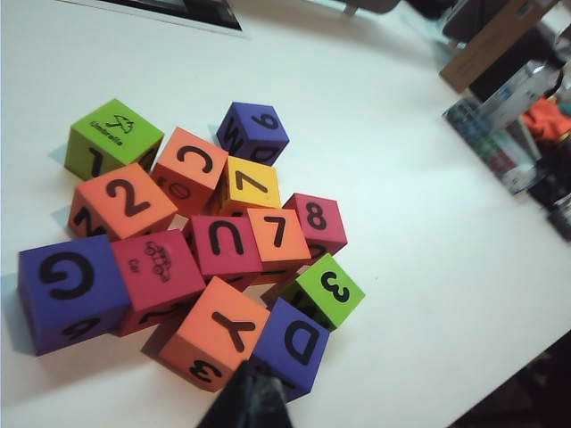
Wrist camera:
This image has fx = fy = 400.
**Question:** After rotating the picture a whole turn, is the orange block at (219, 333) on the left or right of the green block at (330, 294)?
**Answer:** Left

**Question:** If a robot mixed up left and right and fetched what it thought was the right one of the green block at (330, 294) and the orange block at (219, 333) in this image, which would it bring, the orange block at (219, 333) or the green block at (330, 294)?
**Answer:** The orange block

